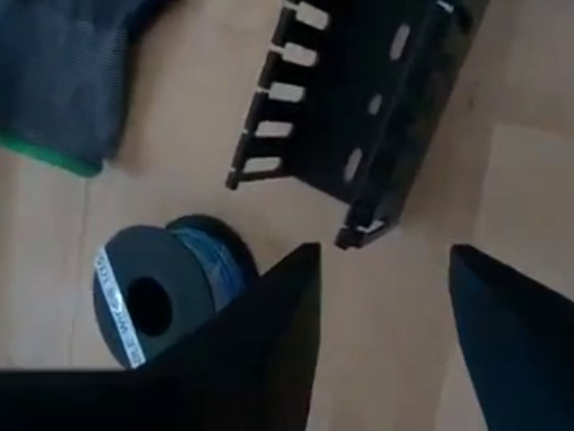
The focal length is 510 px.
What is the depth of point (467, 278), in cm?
9.2
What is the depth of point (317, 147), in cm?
20.7
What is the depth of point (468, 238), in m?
0.187
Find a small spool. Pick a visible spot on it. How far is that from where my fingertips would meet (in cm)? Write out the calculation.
Where the fingertips would meet: pixel (392, 264), depth ≈ 11.0 cm
Small spool: pixel (173, 270), depth ≈ 20.3 cm
Forward = object depth - fingertip depth = 20.3 - 11.0 = 9.3 cm
Right of the fingertips ≈ -7.9 cm
Down from the fingertips ≈ 1.9 cm
Straight-line distance = √(forward² + right² + down²) = √(9.3² + (-7.9)² + 1.9²) = 12.3 cm
